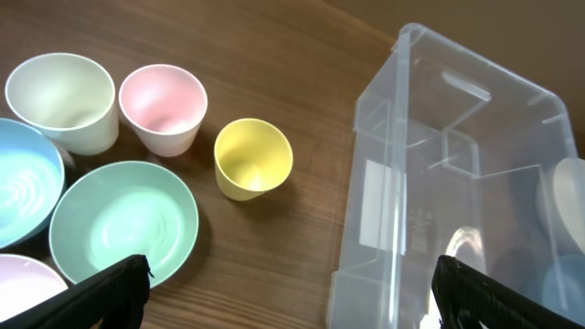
Operator: Suppose a half-photo thumbnail must include the pink cup at <163, 96>. Which half, left or right, should it show?
Robot: left
Operator: Would moving the gripper right in the camera's view bring it closer to the pink cup at <163, 96>?
Robot: no
Operator: To bring the yellow cup at <252, 151> and the gripper together by moving only the gripper, which way should it go in the camera view: right or left?
Robot: left
Operator: Of right or left, which half of the picture contains the part of the pale pink bowl at <31, 282>?
Robot: left
